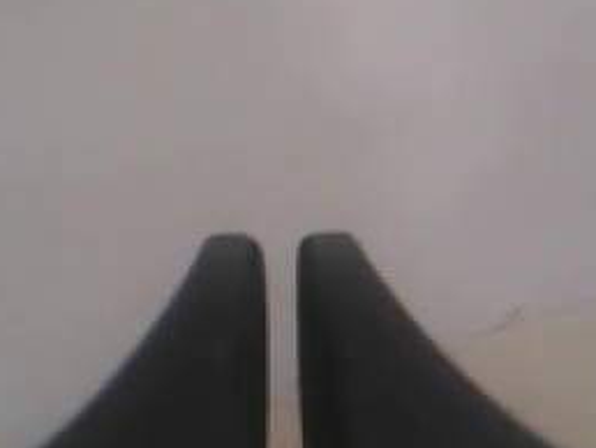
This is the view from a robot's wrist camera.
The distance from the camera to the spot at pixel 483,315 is 759 millimeters.
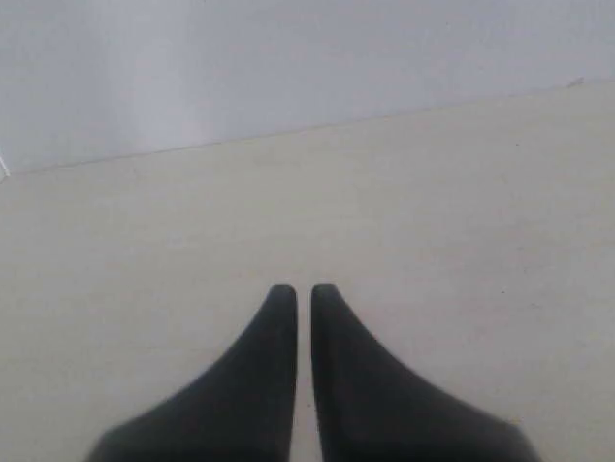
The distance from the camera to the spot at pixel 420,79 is 624 millimeters.
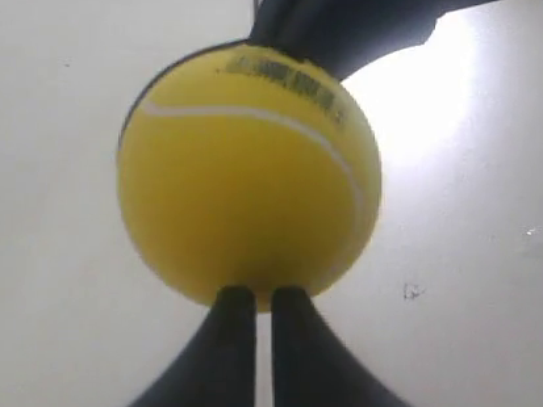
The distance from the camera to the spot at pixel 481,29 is 620 millimeters.
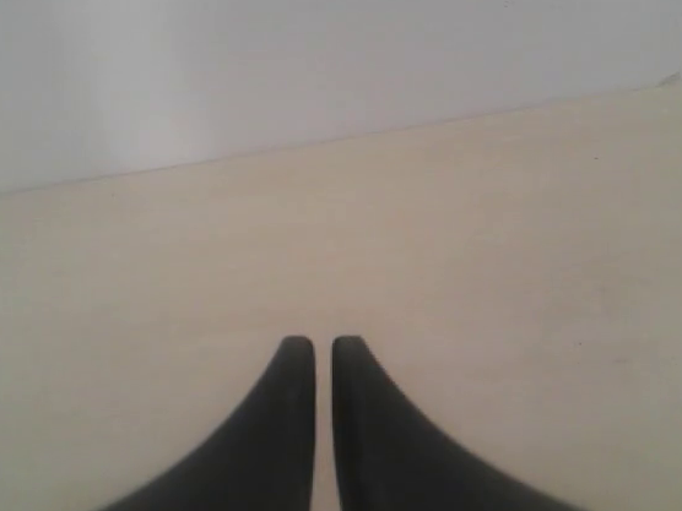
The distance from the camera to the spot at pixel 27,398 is 397 millimeters.
